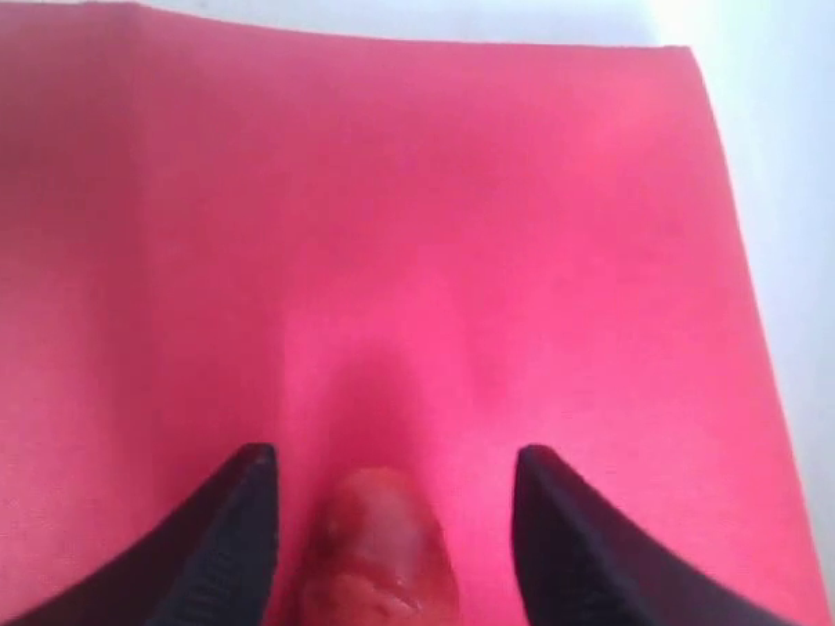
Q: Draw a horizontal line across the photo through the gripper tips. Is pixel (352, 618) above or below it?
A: below
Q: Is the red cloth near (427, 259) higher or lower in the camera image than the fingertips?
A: higher
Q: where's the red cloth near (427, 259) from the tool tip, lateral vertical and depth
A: 0.7 cm to the right, 3.1 cm up, 4.2 cm forward
